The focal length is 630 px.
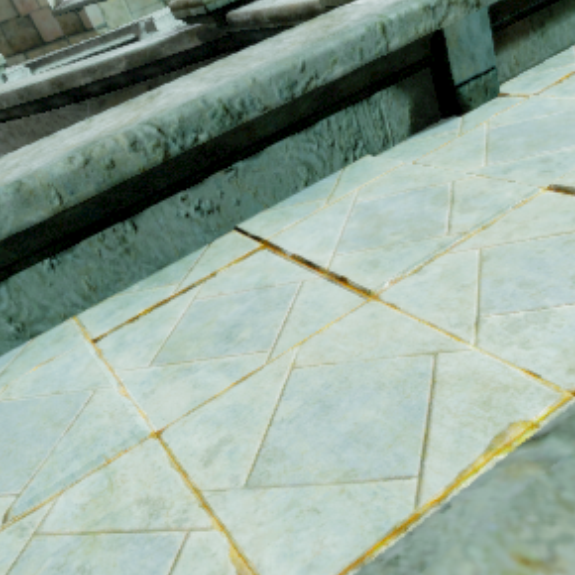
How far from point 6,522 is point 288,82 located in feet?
6.92

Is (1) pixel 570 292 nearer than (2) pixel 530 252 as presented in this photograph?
Yes

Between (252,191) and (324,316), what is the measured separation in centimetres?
116

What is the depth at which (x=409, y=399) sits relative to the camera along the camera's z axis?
1.60 metres

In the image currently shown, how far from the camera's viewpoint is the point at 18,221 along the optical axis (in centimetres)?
266

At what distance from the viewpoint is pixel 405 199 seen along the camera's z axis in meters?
2.72

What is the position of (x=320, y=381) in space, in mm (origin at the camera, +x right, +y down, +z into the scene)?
(100, 279, 1819)

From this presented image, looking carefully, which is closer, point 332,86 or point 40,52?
point 332,86

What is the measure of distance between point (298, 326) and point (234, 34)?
5621 millimetres

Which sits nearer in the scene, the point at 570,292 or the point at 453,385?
the point at 453,385

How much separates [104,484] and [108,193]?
1398mm

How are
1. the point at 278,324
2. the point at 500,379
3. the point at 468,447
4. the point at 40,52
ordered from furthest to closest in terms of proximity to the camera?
the point at 40,52
the point at 278,324
the point at 500,379
the point at 468,447

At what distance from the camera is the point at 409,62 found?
3.33 m

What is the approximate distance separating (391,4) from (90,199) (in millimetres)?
1717

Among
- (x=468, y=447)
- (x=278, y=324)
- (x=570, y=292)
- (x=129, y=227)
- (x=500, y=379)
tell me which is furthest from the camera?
(x=129, y=227)

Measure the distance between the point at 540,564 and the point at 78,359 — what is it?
89.4 inches

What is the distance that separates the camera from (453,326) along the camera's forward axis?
5.96 feet

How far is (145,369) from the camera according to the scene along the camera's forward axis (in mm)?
2292

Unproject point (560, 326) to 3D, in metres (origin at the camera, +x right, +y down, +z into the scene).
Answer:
(0.73, 0.10, 1.63)

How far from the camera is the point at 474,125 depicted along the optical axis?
3.28 metres

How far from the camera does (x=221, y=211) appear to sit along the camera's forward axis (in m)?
3.12

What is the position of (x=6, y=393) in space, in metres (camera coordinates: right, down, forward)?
(-1.01, 0.41, 2.46)

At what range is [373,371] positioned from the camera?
1765mm
